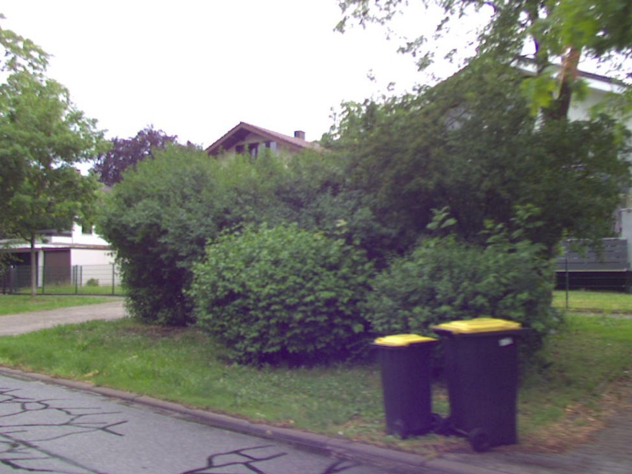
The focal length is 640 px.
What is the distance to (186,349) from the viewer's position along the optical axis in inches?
414

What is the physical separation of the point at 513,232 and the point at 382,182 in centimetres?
210

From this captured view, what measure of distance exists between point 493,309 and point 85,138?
21173mm

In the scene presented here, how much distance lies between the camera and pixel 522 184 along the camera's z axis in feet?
30.5

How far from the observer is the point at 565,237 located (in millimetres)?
10414

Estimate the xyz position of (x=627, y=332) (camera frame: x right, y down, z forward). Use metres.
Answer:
(5.70, 1.71, 12.00)

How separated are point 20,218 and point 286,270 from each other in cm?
2244

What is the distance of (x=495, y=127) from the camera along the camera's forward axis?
906cm

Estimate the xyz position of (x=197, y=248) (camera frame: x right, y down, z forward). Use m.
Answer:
(-2.01, 0.20, 10.79)

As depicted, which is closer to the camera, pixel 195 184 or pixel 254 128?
pixel 195 184

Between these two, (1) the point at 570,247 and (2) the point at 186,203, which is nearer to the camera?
(1) the point at 570,247

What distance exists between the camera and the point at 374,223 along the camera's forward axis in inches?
359

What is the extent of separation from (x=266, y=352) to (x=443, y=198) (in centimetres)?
369

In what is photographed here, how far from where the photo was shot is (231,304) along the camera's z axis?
9233 mm

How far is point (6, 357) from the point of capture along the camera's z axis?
1083 cm

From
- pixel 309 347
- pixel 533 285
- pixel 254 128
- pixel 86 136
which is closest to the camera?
pixel 533 285

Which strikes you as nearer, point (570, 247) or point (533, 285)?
point (533, 285)

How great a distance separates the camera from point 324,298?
8.44 metres

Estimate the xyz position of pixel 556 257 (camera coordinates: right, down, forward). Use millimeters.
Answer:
(2843, 248, 7744)

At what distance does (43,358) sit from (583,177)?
929cm

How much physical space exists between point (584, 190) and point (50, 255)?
115 ft

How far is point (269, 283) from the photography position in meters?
8.79

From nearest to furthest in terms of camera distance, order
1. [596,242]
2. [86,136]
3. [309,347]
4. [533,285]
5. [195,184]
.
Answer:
[533,285]
[309,347]
[596,242]
[195,184]
[86,136]
